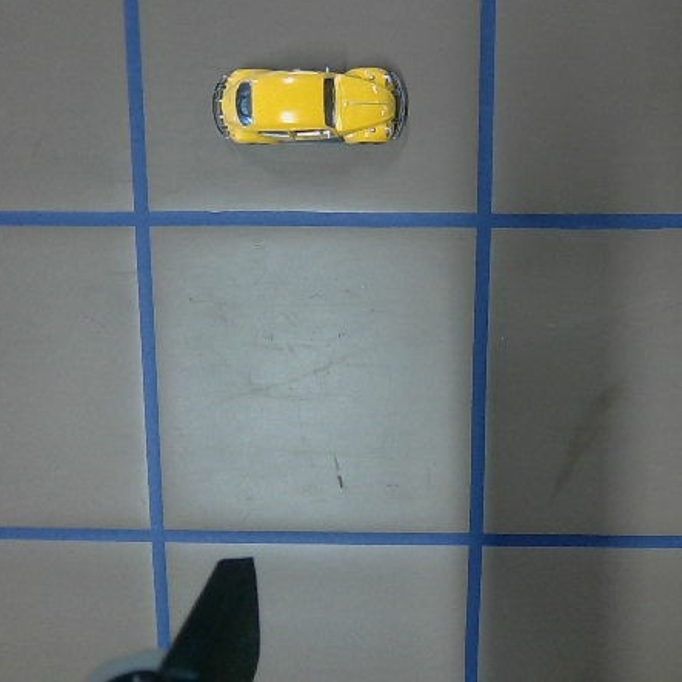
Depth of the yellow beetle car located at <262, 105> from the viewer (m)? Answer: Approximately 0.452 m.
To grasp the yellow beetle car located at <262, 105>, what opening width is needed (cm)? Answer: I'd put it at 4.3 cm.
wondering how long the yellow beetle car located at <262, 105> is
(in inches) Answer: Around 5.1 in, longest side.
